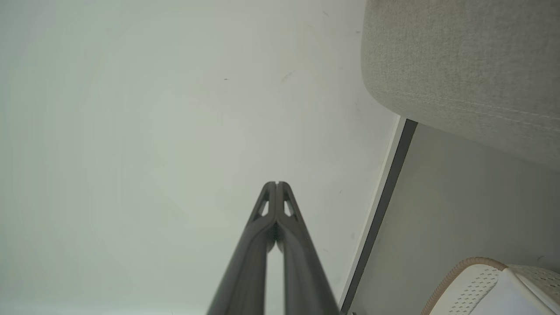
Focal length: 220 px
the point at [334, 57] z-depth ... 22.5 inches
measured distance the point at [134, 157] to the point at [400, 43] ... 28.5 inches
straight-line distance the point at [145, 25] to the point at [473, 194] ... 35.2 inches
